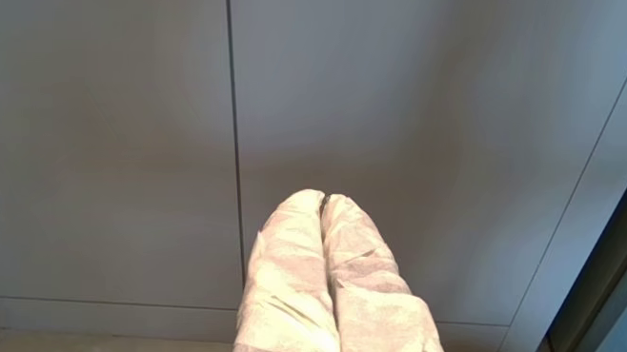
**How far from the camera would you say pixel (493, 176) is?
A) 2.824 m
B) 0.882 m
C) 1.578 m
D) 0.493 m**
B

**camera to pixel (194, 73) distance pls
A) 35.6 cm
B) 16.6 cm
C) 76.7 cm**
C

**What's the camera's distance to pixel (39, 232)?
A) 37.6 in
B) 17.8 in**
A

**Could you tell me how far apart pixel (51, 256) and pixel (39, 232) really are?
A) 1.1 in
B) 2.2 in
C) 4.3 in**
B

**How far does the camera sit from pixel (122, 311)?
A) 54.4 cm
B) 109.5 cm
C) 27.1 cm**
B

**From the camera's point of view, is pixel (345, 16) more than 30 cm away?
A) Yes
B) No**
A

